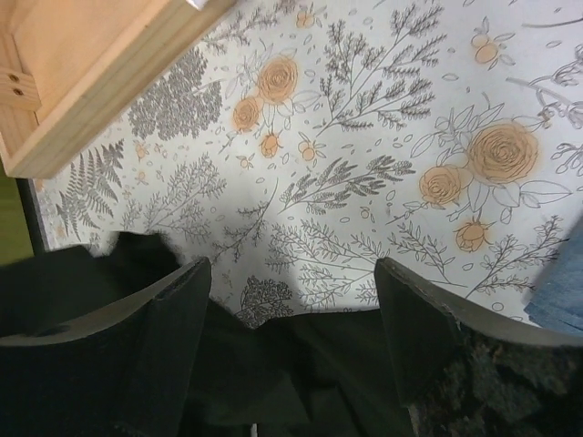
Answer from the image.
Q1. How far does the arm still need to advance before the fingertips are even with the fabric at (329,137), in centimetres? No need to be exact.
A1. 15

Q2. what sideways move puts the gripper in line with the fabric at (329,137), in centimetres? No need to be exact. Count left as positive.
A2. -3

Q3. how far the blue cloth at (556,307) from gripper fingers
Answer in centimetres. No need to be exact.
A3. 15

